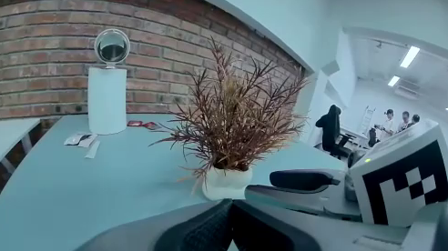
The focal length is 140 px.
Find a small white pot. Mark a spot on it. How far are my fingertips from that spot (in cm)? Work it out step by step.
Where the fingertips would meet: pixel (237, 197), depth ≈ 11.0 cm
Small white pot: pixel (220, 184), depth ≈ 23.5 cm
Forward = object depth − fingertip depth = 23.5 − 11.0 = 12.5 cm
Right of the fingertips ≈ -2.2 cm
Down from the fingertips ≈ 3.5 cm
Distance = √(forward² + right² + down²) = √(12.5² + (-2.2)² + 3.5²) = 13.2 cm
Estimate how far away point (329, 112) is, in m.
2.08
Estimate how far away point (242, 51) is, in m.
0.86
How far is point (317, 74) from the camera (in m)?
1.38
